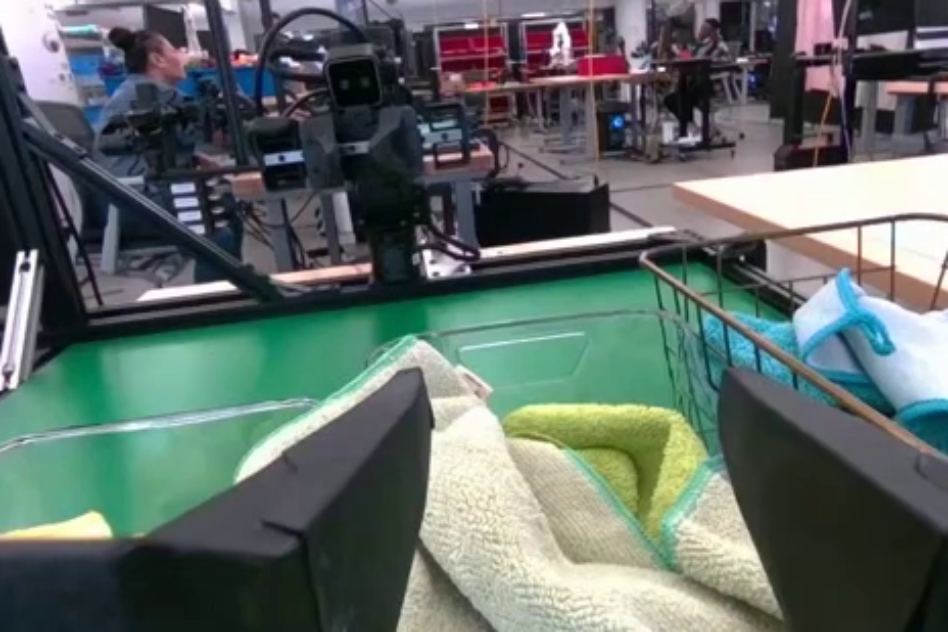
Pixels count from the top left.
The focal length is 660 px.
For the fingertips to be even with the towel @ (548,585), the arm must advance 3.6 centimeters.
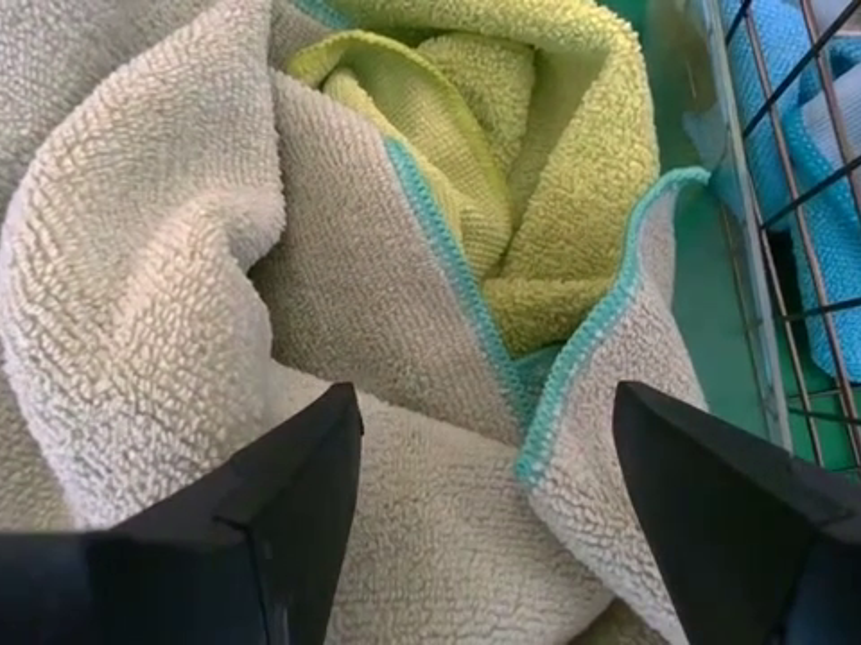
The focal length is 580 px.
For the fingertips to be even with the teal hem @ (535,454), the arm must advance 1.0 centimeters.
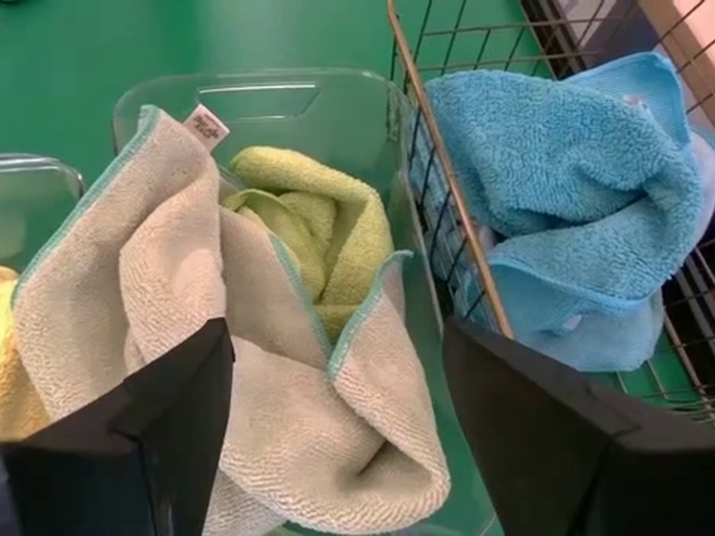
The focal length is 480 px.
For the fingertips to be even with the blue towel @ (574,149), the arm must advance 16.3 centimeters.
